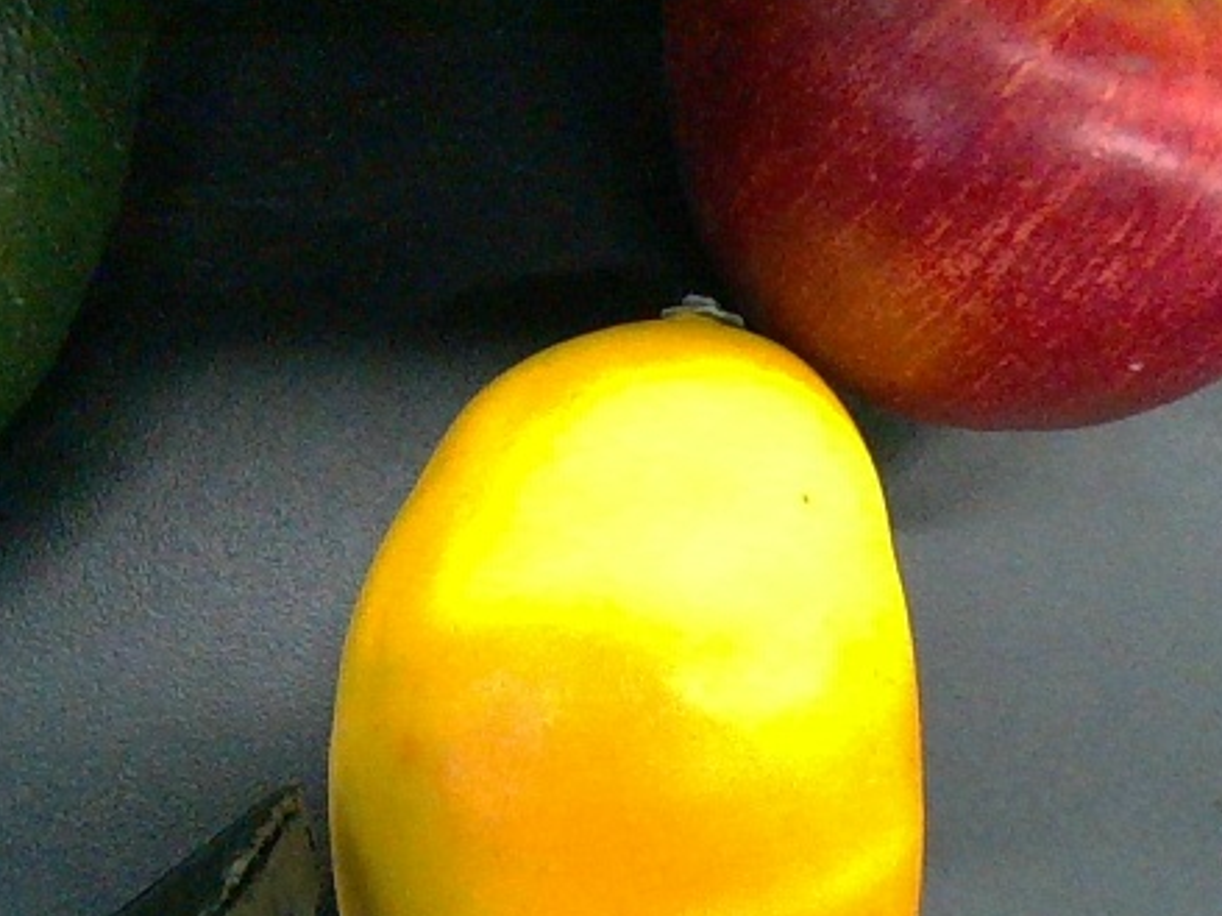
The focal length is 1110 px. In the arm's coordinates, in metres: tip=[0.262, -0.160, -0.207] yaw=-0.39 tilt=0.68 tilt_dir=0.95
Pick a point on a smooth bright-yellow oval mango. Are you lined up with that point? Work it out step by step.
Smooth bright-yellow oval mango: pixel (630, 778)
Where the gripper would land, going straight down: (748, 816)
Error right in the image ≈ -0.013 m
Error up in the image ≈ 0.003 m
Image right, in the arm's axes = (cos(yaw), sin(yaw)) = (cos(-0.39), sin(-0.39)) = (0.925, -0.380)
Image up, in the arm's axes = (-sin(yaw), cos(yaw)) = (0.380, 0.925)
Move = error right × image right + error up × image up = -0.013 × (0.925, -0.380) + 0.003 × (0.380, 0.925) = (-0.011, 0.008) m
Goal = tip + move = (0.262, -0.160) + (-0.011, 0.008) = (0.251, -0.152) m
Length of the move = √((-0.011)² + 0.008²) = 0.014 m
Lined up (within 0.02 m)? 0.014 < 0.02, so yes
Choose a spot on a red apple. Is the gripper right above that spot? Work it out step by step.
Red apple: pixel (1078, 135)
Where the gripper would land, going straight down: (748, 816)
Error right in the image ≈ 0.017 m
Error up in the image ≈ 0.053 m
Image right, in the arm's axes = (cos(yaw), sin(yaw)) = (cos(-0.39), sin(-0.39)) = (0.925, -0.380)
Image up, in the arm's axes = (-sin(yaw), cos(yaw)) = (0.380, 0.925)
Move = error right × image right + error up × image up = 0.017 × (0.925, -0.380) + 0.053 × (0.380, 0.925) = (0.036, 0.043) m
Goal = tip + move = (0.262, -0.160) + (0.036, 0.043) = (0.298, -0.117) m
Length of the move = √(0.036² + 0.043²) = 0.056 m
Lined up (within 0.02 m)? 0.056 ≥ 0.02, so no
